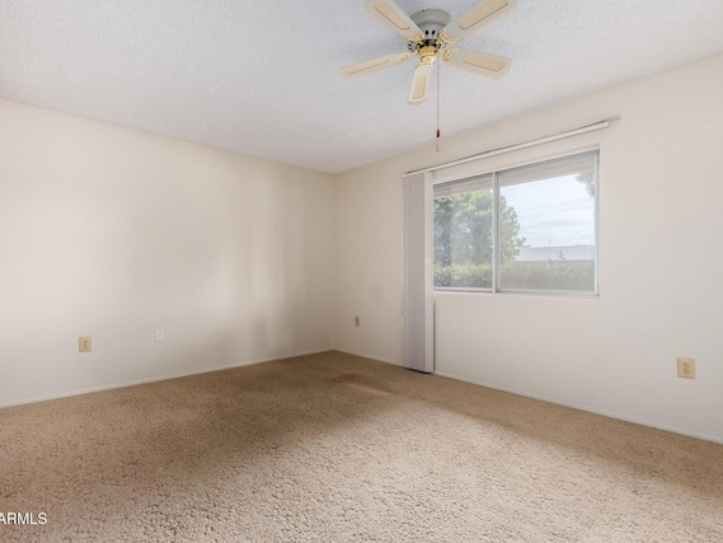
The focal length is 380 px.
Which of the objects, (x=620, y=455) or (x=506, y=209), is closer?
(x=620, y=455)

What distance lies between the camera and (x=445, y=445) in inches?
86.6

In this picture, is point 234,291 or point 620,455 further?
point 234,291

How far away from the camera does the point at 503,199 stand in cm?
341

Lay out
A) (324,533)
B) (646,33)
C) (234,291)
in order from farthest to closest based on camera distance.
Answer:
1. (234,291)
2. (646,33)
3. (324,533)

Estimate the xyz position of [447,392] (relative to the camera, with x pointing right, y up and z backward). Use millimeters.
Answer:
(733, -1022, -3196)

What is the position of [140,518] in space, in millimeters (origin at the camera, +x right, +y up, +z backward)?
(-891, -993, -1527)

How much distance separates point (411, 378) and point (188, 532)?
2.47m

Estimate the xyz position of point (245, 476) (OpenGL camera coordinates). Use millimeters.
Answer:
(-563, -997, -1844)

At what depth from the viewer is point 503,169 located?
3362mm

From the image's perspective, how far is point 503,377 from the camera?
3.26 meters

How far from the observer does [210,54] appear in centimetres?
223

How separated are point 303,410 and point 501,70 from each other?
8.18ft

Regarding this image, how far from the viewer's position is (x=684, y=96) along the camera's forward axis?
236cm

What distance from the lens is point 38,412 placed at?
2.68 meters

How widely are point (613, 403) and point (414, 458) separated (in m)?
1.59

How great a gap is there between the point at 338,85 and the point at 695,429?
3163 mm

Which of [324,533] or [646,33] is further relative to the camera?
[646,33]

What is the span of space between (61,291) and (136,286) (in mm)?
536

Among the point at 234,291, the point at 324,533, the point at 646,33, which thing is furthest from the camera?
the point at 234,291

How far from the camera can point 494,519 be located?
1.53m

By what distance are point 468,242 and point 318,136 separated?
1.76 meters

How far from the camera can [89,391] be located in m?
3.15
